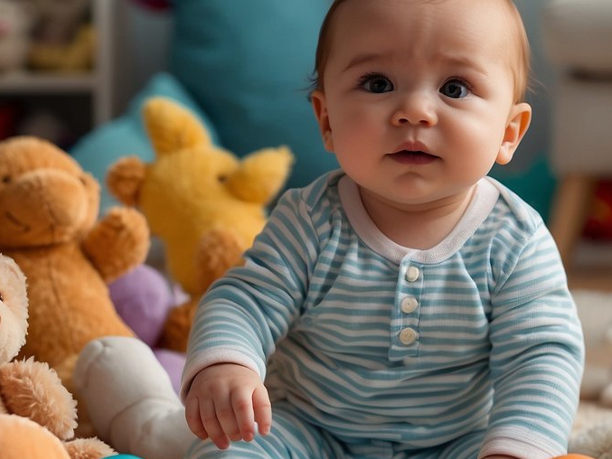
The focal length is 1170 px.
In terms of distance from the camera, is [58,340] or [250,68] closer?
[58,340]

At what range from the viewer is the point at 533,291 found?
0.88m

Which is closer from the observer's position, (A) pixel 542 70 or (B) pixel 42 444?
(B) pixel 42 444

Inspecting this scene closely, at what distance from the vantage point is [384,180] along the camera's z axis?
2.82 feet

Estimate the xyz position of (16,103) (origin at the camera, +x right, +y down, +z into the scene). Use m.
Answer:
(-0.76, -0.33, 3.12)

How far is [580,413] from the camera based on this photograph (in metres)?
1.19

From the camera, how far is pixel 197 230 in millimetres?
1368

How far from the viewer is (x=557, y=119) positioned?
86.5 inches

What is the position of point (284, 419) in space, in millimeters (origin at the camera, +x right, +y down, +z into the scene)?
(-16, 145, 888)

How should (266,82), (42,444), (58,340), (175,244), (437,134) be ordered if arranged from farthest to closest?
(266,82)
(175,244)
(58,340)
(437,134)
(42,444)

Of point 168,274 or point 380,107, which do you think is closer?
point 380,107

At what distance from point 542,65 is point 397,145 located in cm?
222

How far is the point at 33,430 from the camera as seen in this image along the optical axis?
2.34 feet

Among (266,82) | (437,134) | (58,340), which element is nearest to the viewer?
(437,134)

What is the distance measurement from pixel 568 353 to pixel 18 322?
1.32 ft

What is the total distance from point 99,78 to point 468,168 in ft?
7.04

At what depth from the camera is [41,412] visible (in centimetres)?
85

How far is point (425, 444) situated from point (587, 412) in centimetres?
36

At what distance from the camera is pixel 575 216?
2214 mm

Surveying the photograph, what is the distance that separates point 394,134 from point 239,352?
0.63 ft

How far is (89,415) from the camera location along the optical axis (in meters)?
1.00

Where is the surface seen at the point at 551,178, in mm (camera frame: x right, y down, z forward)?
(544, -113, 2585)

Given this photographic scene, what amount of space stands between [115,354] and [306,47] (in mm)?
1809
